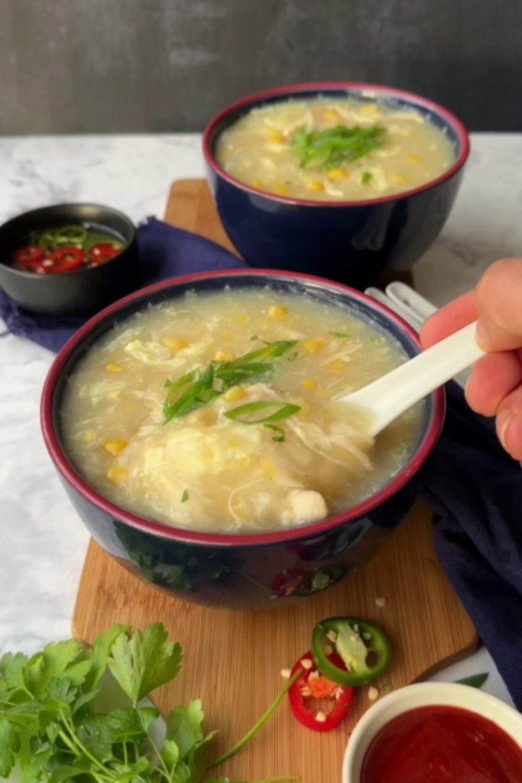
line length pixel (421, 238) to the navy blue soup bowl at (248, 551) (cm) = 27.2
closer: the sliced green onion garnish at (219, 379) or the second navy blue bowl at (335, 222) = sliced green onion garnish
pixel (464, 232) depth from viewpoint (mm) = 768
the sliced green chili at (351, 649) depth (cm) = 48.7
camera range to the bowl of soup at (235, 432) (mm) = 470
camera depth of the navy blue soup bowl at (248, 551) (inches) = 17.3
